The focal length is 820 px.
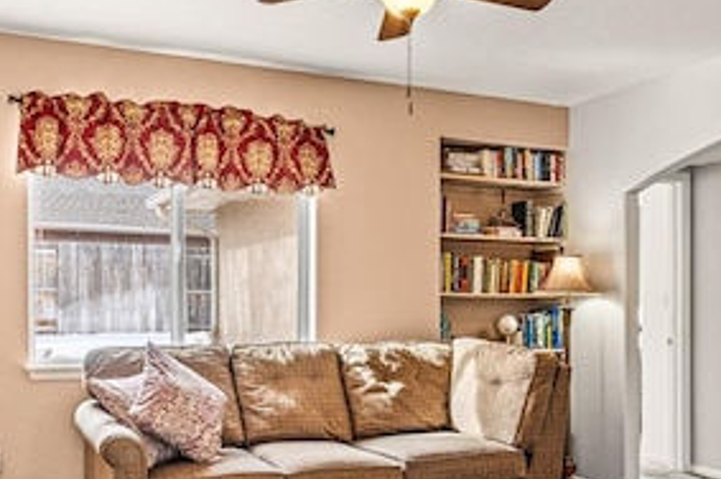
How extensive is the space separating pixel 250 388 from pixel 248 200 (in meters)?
1.16

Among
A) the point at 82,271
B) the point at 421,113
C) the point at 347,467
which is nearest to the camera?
the point at 347,467

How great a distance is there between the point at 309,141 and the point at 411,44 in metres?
0.79

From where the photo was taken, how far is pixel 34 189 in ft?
13.3

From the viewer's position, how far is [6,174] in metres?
3.94

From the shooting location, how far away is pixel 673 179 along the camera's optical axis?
19.4ft

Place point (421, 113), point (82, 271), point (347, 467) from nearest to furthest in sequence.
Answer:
1. point (347, 467)
2. point (82, 271)
3. point (421, 113)

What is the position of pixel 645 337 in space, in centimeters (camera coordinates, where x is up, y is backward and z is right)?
(-74, -613, 208)

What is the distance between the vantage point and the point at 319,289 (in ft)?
15.4

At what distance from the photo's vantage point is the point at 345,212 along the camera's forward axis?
4.83 metres

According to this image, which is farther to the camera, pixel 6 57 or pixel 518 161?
pixel 518 161

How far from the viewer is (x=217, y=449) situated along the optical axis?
3.47 m

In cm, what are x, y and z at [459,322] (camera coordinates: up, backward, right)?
(-54, -528, 63)

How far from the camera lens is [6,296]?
389cm

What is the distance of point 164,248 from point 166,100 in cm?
78

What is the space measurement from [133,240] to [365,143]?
58.7 inches

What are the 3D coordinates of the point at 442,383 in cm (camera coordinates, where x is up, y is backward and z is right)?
(-80, -449, 44)

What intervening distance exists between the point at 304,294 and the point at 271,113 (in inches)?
41.0

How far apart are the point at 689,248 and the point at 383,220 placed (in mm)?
2341

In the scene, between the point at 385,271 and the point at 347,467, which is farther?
the point at 385,271

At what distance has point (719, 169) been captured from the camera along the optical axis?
5739 mm

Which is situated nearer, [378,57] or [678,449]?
[378,57]

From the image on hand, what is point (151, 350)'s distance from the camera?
365cm
